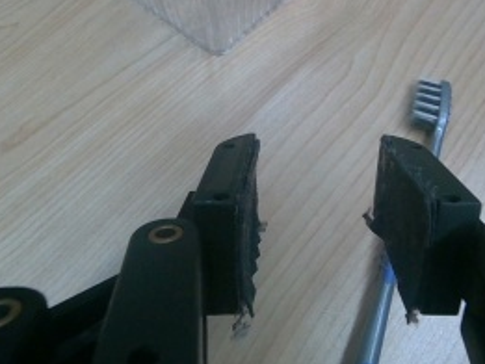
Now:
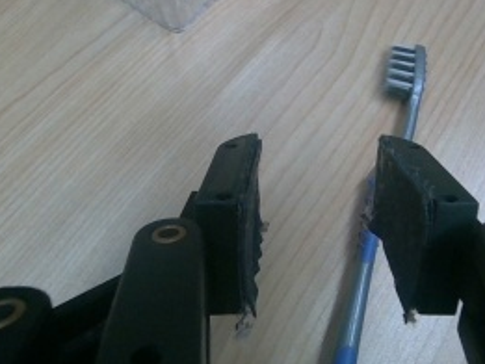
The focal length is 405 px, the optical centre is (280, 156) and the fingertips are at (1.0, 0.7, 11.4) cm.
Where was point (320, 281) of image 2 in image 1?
[342, 299]
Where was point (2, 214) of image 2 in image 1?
[45, 213]
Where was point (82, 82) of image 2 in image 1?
[127, 96]
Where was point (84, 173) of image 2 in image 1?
[123, 180]
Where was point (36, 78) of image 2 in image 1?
[84, 90]
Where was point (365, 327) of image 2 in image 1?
[384, 347]
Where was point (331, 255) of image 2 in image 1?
[353, 274]
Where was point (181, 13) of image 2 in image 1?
[222, 39]
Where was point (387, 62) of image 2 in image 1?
[414, 95]
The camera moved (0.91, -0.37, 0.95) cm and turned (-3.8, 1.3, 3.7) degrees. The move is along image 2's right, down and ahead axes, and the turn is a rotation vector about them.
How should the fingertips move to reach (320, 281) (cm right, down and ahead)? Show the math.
Match in image 1: (342, 299)
Lens distortion: small
Corrected for the turn = (342, 299) rotated by (3.8, -1.3, -3.7) degrees = (339, 265)
Parallax in x = 339 - 320 = 19 px
Pixels from centre = 339 - 280 = 59 px
Depth = (focal length * move right - pixels from centre * move ahead) / parallax = (405 * 0.91 - 59 * 0.95) / 19 = (368.55 - 56.05) / 19 = 312.5 / 19 = 16.4 cm
Right of the camera = (x - centre x) * depth / focal length = (320 - 280) * 16.4 / 405 = 1.6 cm
Down from the camera = (y - centre y) * depth / focal length = (281 - 156) * 16.4 / 405 = 5.1 cm
From the fingertips = (right, down, depth) - fingertips = (1.6, 5.1, 16.4) - (1.0, 0.7, 11.4) = (0.6, 4.4, 5.0) cm
If I closed now, would that point be between the fingertips? no
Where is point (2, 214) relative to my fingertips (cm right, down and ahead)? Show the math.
Match in image 1: (45, 213)
Lens distortion: small
Corrected for the turn = (45, 213) rotated by (3.8, -1.3, -3.7) degrees = (38, 202)
Parallax in x = 38 - 2 = 36 px
Pixels from centre = 38 - 280 = -242 px
Depth = (focal length * move right - pixels from centre * move ahead) / parallax = (405 * 0.91 - (-242) * 0.95) / 36 = (368.55 - (-229.9)) / 36 = 598.45 / 36 = 16.6 cm
Right of the camera = (x - centre x) * depth / focal length = (2 - 280) * 16.6 / 405 = -11.4 cm
Down from the camera = (y - centre y) * depth / focal length = (214 - 156) * 16.6 / 405 = 2.4 cm
From the fingertips = (right, down, depth) - fingertips = (-11.4, 2.4, 16.6) - (1.0, 0.7, 11.4) = (-12.4, 1.7, 5.2) cm
If I closed now, would that point be between the fingertips? no
